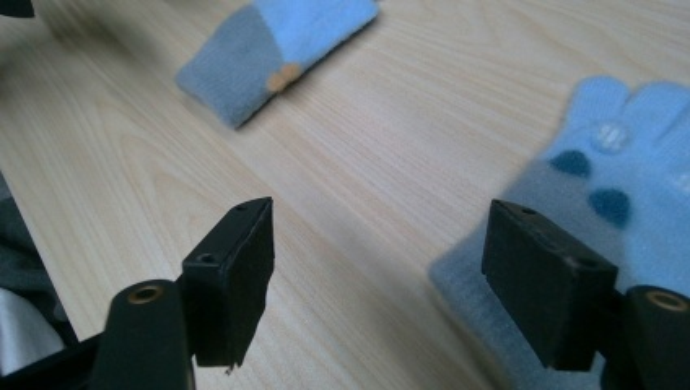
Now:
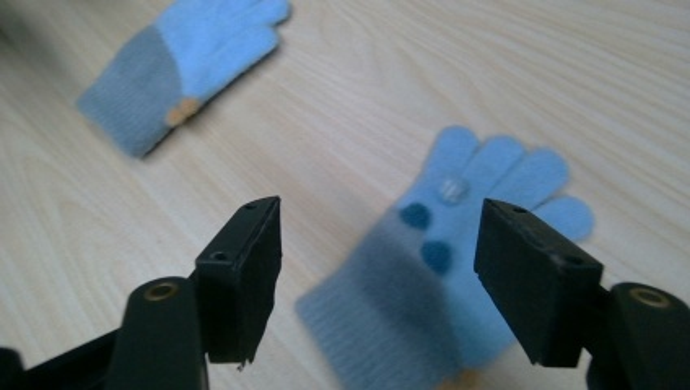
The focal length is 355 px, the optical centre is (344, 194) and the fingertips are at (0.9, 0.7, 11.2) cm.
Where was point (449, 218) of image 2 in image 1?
[615, 166]
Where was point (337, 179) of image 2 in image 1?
[458, 138]
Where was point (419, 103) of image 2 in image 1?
[544, 58]
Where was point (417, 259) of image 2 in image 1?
[585, 209]
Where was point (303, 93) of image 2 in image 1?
[409, 58]
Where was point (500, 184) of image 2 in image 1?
[673, 128]
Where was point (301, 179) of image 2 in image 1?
[415, 140]
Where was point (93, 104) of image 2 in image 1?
[193, 75]
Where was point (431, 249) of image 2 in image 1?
[604, 197]
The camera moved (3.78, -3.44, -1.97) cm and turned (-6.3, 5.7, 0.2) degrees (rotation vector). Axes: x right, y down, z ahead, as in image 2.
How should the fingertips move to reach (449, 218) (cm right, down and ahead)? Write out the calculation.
Match in image 1: (615, 166)
Lens distortion: small
With the camera's turn undone = (615, 166) rotated by (6.3, -5.7, -0.2) degrees = (566, 129)
Disparity in x = 566 − 449 = 117 px
Pixels from centre = 566 − 344 = 222 px
Depth = (focal length × move right − pixels from centre × move ahead) ÷ disparity = (355 × 3.78 − 222 × (-1.97)) ÷ 117 = (1341.9 − (-437.34)) ÷ 117 = 1779.24 ÷ 117 = 15.2 cm
Right of the camera = (x − centre x) × depth ÷ focal length = (449 − 344) × 15.2 ÷ 355 = 4.5 cm
Down from the camera = (y − centre y) × depth ÷ focal length = (218 − 194) × 15.2 ÷ 355 = 1.0 cm
From the fingertips = (right, down, depth) − fingertips = (4.5, 1.0, 15.2) − (0.9, 0.7, 11.2) = (3.6, 0.3, 4.0) cm
Is that point where the fingertips would close? no
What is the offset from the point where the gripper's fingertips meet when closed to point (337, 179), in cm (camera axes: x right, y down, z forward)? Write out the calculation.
Match in image 1: (458, 138)
Lens distortion: small
With the camera's turn undone = (458, 138) rotated by (6.3, -5.7, -0.2) degrees = (422, 99)
Disparity in x = 422 − 337 = 85 px
Pixels from centre = 422 − 344 = 78 px
Depth = (focal length × move right − pixels from centre × move ahead) ÷ disparity = (355 × 3.78 − 78 × (-1.97)) ÷ 85 = (1341.9 − (-153.66)) ÷ 85 = 1495.56 ÷ 85 = 17.6 cm
Right of the camera = (x − centre x) × depth ÷ focal length = (337 − 344) × 17.6 ÷ 355 = -0.3 cm
Down from the camera = (y − centre y) × depth ÷ focal length = (179 − 194) × 17.6 ÷ 355 = -0.7 cm
From the fingertips = (right, down, depth) − fingertips = (-0.3, -0.7, 17.6) − (0.9, 0.7, 11.2) = (-1.2, -1.4, 6.4) cm
Is that point where the fingertips would close? no
